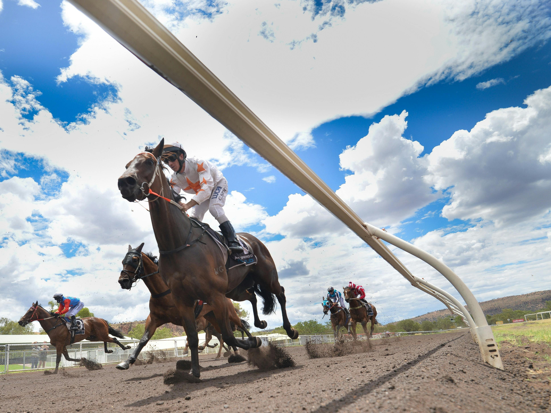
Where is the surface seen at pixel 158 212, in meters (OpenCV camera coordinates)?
(-1.42, 0.07, 4.02)

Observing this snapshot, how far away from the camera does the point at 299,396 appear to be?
220 centimetres

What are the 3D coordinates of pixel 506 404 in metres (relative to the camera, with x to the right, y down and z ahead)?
(1.19, 1.02, 1.77)

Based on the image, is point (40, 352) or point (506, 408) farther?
point (40, 352)

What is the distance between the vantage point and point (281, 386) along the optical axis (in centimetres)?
281

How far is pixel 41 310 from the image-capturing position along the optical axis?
1186 cm

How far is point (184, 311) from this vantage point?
13.5 feet

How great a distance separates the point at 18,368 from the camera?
16168 millimetres

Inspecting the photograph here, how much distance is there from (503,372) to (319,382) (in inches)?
55.8

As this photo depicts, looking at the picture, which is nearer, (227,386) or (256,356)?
(227,386)

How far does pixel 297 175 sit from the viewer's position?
268 centimetres

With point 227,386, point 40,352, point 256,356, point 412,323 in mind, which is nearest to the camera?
point 227,386

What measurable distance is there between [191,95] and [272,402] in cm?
193

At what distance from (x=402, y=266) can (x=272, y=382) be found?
3.31m

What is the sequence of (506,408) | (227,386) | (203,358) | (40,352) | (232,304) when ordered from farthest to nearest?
1. (40,352)
2. (203,358)
3. (232,304)
4. (227,386)
5. (506,408)

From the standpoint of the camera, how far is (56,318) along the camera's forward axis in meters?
11.7

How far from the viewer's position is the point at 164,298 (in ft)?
22.8

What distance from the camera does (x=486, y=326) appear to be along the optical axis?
282 cm

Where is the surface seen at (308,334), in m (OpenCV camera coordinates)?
(3.00, 11.78, 31.12)

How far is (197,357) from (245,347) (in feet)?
3.27

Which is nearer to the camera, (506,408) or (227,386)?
(506,408)

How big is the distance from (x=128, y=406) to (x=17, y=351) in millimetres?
17527

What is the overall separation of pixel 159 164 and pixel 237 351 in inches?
232
